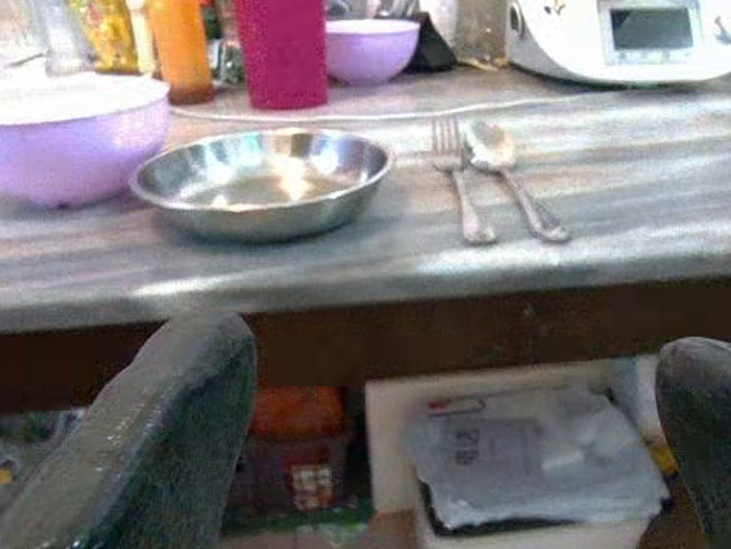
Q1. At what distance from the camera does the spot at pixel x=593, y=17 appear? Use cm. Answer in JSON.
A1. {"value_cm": 69.5}

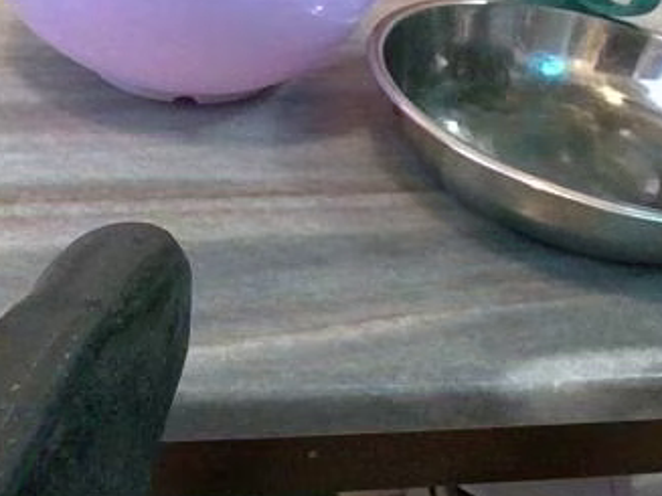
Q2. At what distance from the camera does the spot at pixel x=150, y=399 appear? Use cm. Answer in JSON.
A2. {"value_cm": 8.8}

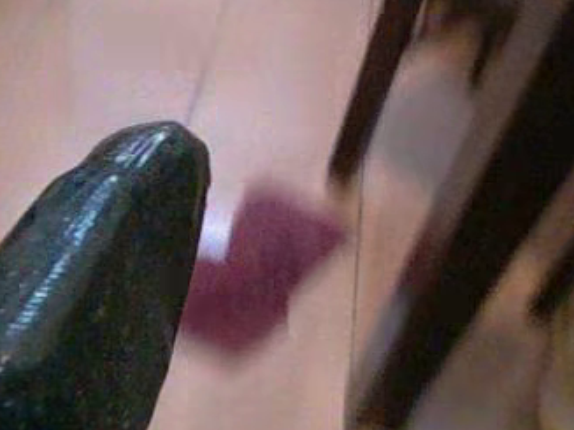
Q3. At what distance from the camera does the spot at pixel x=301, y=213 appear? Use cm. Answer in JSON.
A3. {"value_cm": 106.0}

